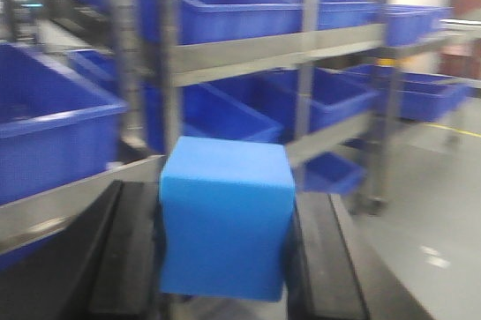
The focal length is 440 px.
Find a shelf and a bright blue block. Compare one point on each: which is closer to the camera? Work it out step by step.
Shelf: pixel (235, 52), depth ≈ 117.4 cm
Bright blue block: pixel (226, 217), depth ≈ 10.6 cm
Comparison: 10.6 < 117.4
Closer: bright blue block
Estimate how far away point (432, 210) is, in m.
2.556
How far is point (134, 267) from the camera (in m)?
0.083
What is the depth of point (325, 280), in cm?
8.1
